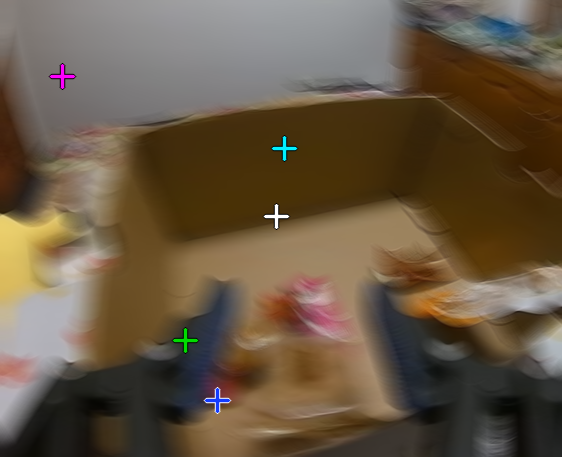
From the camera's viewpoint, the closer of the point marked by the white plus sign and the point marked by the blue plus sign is the point marked by the blue plus sign.
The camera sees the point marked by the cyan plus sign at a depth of 287 mm.
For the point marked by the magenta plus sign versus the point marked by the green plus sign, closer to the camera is the point marked by the green plus sign.
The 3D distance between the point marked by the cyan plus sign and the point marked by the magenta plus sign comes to 1951 mm.
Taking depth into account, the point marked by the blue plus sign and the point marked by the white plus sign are 192 mm apart.
